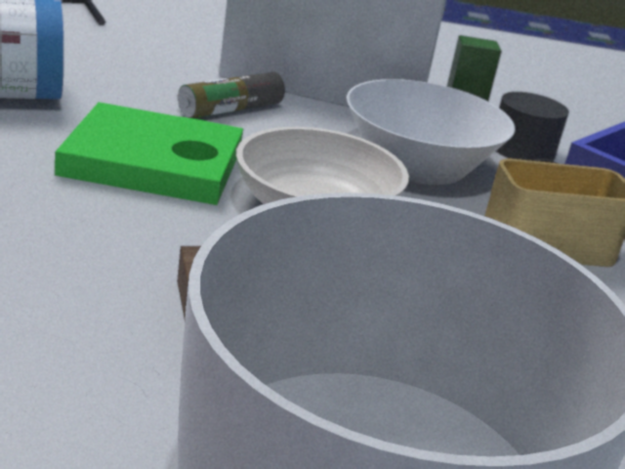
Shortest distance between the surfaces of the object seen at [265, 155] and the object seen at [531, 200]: 0.046 m
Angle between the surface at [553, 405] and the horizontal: 87 deg
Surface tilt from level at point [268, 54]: 90 deg
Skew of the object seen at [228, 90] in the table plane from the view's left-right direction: 41 deg
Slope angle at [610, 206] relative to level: 90 deg
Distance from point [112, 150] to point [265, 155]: 0.081 m
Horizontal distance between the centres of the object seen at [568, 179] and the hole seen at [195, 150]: 0.195 m
